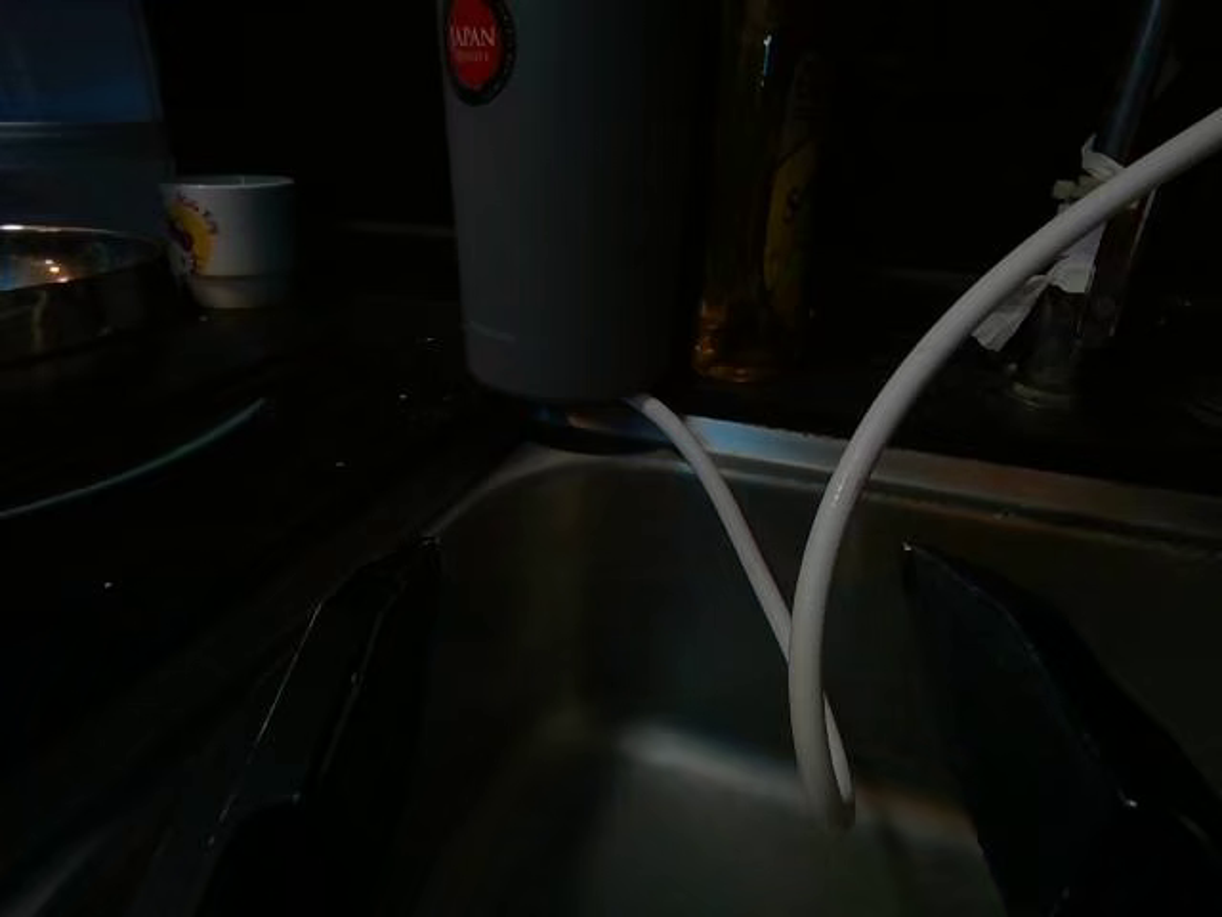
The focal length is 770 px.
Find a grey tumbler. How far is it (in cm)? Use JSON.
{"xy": [564, 190], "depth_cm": 34.5}
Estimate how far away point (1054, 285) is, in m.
0.347
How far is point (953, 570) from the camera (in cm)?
9.5
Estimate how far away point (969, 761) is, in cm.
8.9
